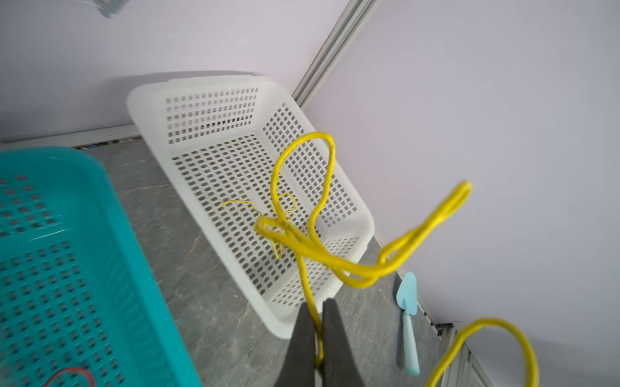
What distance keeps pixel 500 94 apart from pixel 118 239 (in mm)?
558

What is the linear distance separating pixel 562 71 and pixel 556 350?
1.725 ft

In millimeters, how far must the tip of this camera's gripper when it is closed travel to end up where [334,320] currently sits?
18

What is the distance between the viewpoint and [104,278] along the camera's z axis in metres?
0.238

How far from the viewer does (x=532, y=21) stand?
0.320 meters

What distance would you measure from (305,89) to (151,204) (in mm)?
440

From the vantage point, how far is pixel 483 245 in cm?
47.2

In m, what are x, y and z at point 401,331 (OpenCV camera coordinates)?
(0.188, 0.284, 0.470)

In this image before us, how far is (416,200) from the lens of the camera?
1.712ft

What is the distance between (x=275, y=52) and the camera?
454 mm

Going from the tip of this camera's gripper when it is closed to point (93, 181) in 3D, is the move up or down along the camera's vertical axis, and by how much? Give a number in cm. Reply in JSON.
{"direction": "up", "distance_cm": 5.9}

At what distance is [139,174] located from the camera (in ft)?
1.029

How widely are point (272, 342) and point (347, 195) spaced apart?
0.830 feet

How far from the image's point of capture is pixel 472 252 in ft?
1.612

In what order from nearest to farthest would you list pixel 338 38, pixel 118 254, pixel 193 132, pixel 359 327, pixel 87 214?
1. pixel 118 254
2. pixel 87 214
3. pixel 193 132
4. pixel 359 327
5. pixel 338 38

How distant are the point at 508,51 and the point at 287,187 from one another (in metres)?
0.428

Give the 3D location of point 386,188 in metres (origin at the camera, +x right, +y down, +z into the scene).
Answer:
(0.184, -0.005, 0.558)

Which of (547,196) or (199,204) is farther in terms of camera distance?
(547,196)

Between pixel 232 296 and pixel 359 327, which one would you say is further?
pixel 359 327

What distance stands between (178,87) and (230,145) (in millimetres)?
128

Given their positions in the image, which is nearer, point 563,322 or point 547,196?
point 547,196

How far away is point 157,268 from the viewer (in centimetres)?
28.2

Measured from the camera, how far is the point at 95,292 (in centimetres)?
24.1

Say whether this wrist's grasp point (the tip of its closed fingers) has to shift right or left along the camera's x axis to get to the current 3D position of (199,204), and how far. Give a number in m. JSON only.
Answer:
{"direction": "left", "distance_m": 0.131}

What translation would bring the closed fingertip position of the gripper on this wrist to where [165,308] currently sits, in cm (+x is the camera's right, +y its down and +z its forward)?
(-13.6, 5.1, 10.6)

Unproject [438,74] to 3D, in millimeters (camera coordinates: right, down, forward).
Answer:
(233, -203, 409)

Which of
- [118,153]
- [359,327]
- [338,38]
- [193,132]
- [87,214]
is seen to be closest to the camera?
[87,214]
